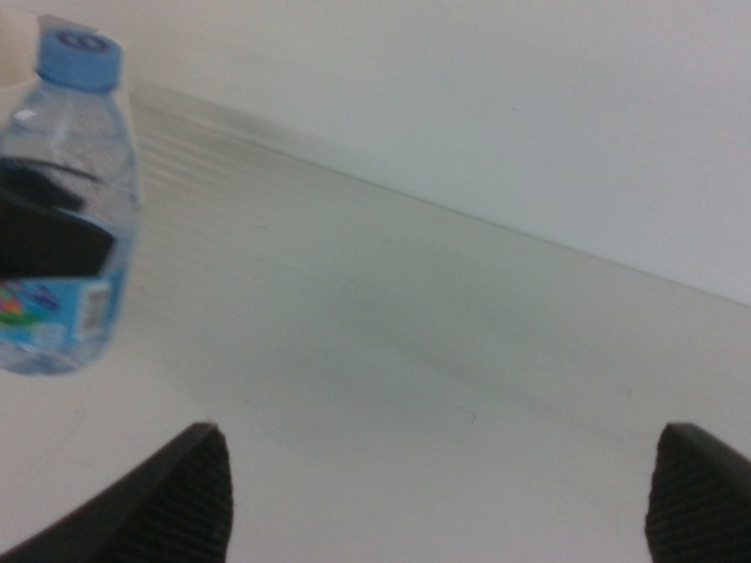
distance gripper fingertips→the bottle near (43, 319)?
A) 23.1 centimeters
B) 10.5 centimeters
A
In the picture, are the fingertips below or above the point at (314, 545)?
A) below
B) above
B
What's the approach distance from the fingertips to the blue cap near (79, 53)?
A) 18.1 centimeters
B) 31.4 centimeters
A
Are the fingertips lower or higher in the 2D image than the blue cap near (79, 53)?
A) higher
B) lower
B
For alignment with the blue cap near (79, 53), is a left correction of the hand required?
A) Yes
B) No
A
